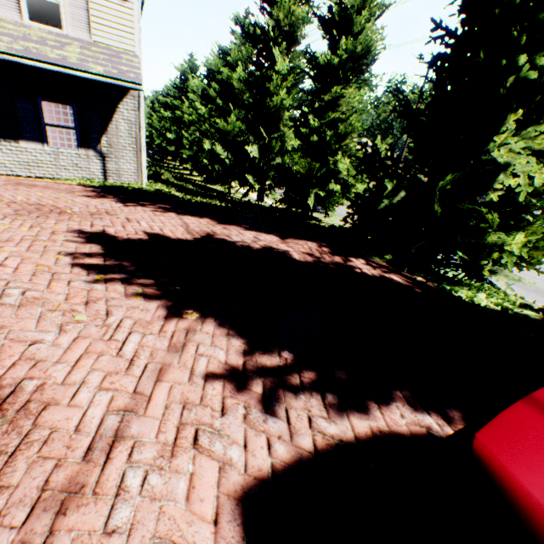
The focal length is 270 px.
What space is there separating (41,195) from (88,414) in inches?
295

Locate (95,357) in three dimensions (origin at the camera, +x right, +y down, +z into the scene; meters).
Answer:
(-1.53, 0.74, 2.37)

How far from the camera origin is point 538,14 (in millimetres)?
4676

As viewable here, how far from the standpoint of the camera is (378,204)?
629 centimetres

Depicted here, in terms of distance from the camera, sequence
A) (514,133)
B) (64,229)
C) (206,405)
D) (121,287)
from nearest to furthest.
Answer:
1. (206,405)
2. (121,287)
3. (64,229)
4. (514,133)

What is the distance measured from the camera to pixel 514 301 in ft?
17.2

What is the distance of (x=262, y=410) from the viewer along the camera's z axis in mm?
2322

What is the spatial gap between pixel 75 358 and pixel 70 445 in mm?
754

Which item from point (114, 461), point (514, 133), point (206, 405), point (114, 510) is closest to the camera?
point (114, 510)

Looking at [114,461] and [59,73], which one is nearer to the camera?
[114,461]

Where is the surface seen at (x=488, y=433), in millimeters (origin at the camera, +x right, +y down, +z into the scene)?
(994, 740, 1250)

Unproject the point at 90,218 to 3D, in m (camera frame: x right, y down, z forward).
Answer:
(-3.77, -1.12, 5.64)

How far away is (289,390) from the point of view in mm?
2559

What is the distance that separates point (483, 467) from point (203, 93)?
89.2 feet

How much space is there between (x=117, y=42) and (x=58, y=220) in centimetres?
806

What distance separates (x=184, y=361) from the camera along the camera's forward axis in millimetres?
2580

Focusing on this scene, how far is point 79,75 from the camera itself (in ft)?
26.8

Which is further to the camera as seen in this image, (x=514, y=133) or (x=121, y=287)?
(x=514, y=133)

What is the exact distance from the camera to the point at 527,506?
1.02 meters

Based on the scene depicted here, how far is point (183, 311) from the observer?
3170mm

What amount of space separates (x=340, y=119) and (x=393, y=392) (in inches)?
394

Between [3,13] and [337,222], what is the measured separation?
16017 mm

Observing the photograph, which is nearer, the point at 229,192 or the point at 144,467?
the point at 144,467
